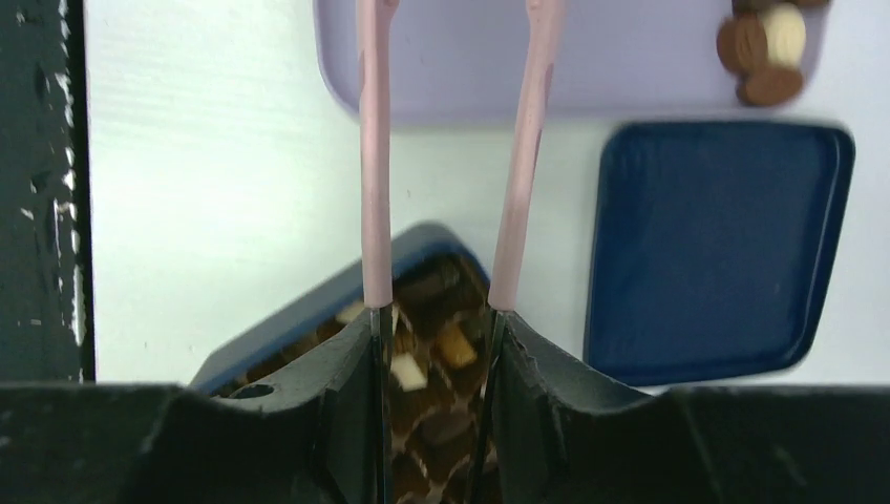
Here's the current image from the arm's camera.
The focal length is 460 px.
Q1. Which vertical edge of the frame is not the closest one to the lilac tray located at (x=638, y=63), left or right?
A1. Left

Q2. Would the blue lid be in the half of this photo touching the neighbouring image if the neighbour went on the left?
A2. No

